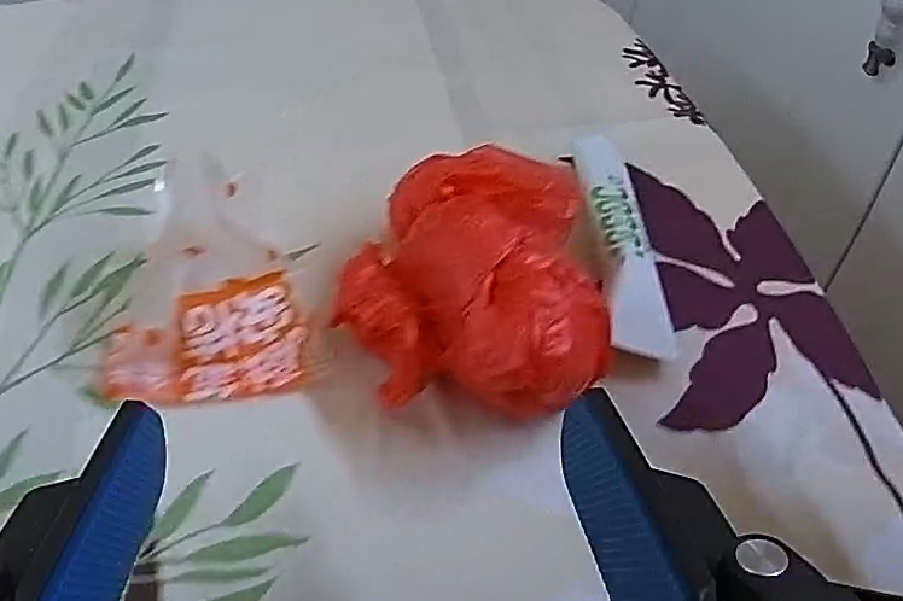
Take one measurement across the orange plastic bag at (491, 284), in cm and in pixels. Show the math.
Physical size: about 6.3 cm
Edges: (332, 323), (578, 264)
Apparent size = sqrt((578 - 332)^2 + (323 - 264)^2) = 253 px
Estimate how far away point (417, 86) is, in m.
0.301
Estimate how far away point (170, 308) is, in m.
0.182
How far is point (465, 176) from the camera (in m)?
0.185
